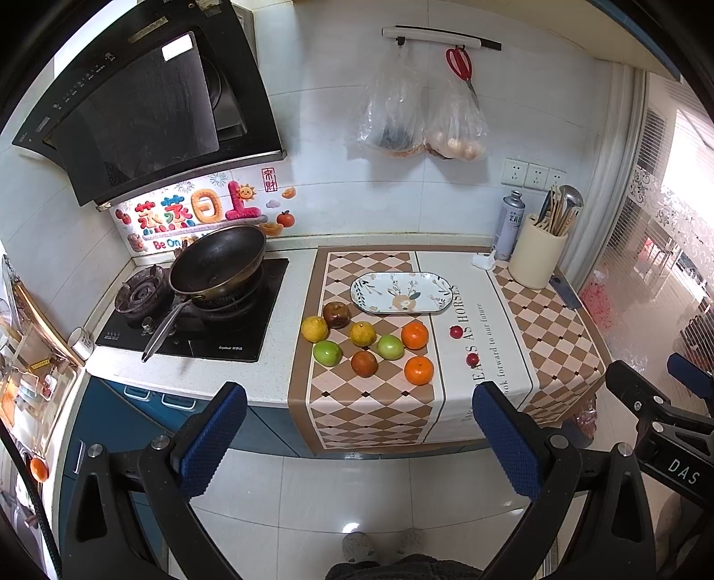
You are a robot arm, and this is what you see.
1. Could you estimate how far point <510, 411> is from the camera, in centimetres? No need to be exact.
Around 9 cm.
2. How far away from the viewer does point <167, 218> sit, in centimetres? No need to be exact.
Point <167, 218> sits about 83 cm away.
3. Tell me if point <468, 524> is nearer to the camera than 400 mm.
nope
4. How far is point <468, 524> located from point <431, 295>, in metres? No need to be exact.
About 1.07 m apart.
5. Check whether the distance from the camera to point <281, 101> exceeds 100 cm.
nope
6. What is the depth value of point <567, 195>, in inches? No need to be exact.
Roughly 23 in from the viewpoint.
